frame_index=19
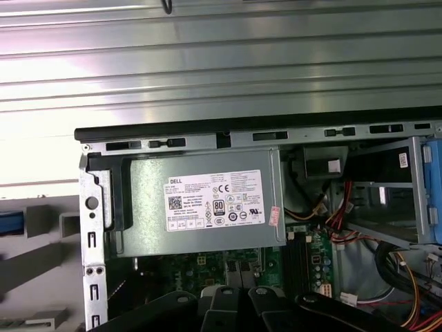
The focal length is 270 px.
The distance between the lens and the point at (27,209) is 32.9 cm.
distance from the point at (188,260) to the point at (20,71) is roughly 34.9 cm
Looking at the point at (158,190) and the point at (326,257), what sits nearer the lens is the point at (158,190).
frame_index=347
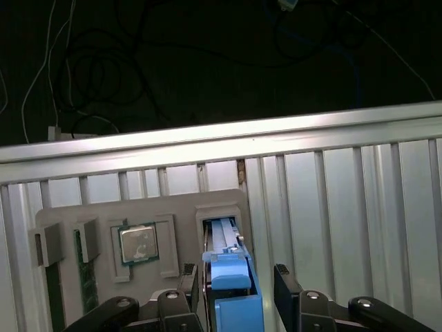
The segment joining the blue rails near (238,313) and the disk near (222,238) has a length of 6.7 cm.
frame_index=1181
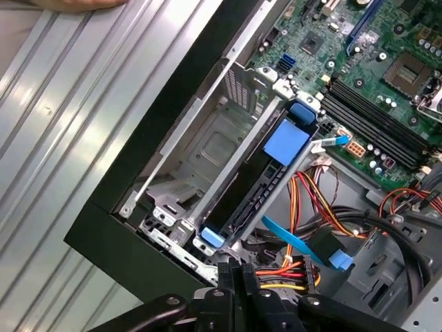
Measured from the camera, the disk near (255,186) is 19.2 cm away.
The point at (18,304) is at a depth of 37.8 cm.
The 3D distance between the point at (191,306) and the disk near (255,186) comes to 10.3 cm.
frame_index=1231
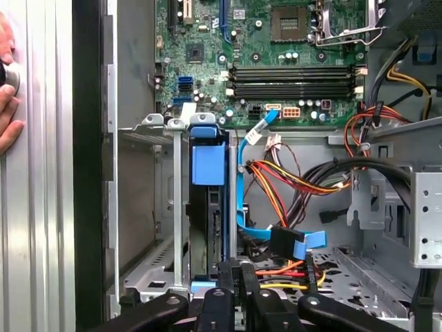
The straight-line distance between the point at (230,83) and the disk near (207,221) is 17.0 cm.
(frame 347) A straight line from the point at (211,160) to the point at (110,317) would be 19.5 cm long.
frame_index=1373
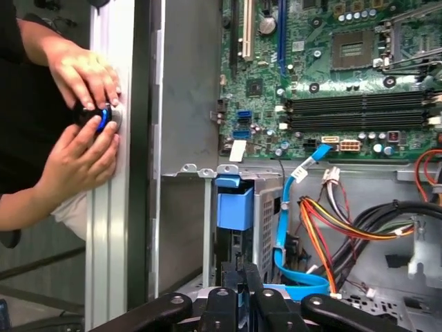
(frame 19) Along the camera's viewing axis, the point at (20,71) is 37.9 cm out.
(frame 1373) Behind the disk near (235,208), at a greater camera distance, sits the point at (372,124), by 7.8 cm.
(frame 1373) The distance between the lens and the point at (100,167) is 44.5 cm.
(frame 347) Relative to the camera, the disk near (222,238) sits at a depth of 18.2 cm.
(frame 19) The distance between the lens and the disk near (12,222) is 31.0 cm.
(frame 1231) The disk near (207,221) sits 18.9 cm from the camera.
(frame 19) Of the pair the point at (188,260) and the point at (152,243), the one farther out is the point at (188,260).
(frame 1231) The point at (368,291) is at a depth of 22.2 cm.
